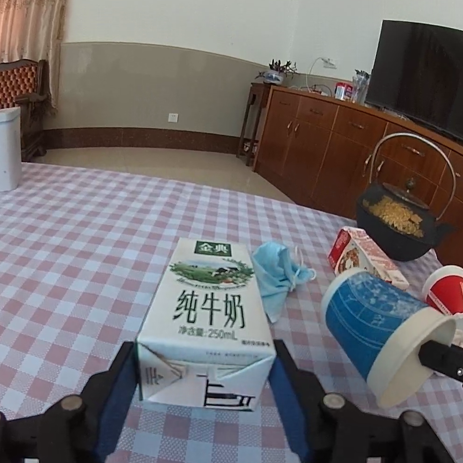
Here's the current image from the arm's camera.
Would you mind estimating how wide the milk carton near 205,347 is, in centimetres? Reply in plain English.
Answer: The milk carton near 205,347 is approximately 5.3 centimetres in width.
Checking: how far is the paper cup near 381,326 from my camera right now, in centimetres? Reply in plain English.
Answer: The distance between the lens and the paper cup near 381,326 is 13.3 centimetres.
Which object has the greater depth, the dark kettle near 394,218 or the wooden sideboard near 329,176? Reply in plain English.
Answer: When the dark kettle near 394,218 and the wooden sideboard near 329,176 are compared by camera distance, the farther is the wooden sideboard.
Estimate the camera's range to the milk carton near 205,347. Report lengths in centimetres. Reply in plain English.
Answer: The milk carton near 205,347 has a depth from the camera of 10.5 centimetres.
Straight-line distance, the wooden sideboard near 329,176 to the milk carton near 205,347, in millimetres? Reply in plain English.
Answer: The wooden sideboard near 329,176 and the milk carton near 205,347 sit about 1672 millimetres from each other.
